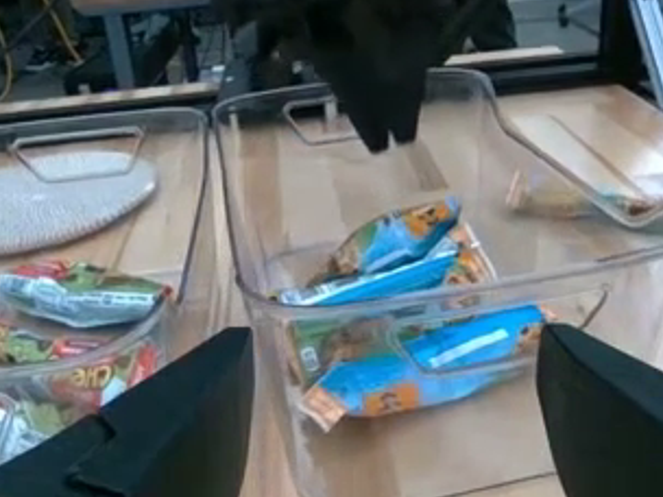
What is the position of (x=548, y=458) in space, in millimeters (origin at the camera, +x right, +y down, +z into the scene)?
(90, 87, 292)

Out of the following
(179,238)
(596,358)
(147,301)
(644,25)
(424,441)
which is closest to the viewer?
(596,358)

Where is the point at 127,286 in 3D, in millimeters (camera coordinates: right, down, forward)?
(-118, 22, 410)

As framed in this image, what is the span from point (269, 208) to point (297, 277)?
0.111m

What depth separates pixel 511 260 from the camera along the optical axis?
43.0cm

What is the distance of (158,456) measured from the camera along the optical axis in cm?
6.6

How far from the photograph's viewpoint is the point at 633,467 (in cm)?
7.8

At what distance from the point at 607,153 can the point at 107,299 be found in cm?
42.1

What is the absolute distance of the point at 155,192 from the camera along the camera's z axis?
593 mm

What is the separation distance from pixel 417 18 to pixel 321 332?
0.638 feet

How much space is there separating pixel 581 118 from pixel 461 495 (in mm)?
484

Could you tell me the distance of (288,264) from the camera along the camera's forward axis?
46.9 centimetres

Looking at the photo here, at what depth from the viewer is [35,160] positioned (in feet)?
2.233

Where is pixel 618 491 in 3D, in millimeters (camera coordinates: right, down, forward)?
(33, 28, 82)

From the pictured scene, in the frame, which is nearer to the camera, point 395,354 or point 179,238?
point 395,354

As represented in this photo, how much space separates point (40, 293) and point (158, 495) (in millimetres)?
374

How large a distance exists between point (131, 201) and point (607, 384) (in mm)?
530

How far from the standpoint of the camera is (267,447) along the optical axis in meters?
0.321

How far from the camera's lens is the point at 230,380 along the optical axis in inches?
3.49

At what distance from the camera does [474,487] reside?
0.292 m

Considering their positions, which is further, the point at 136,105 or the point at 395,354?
the point at 136,105

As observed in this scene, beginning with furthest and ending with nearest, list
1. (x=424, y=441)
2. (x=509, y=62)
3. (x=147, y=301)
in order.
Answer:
(x=509, y=62), (x=147, y=301), (x=424, y=441)

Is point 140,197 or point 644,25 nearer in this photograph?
point 140,197
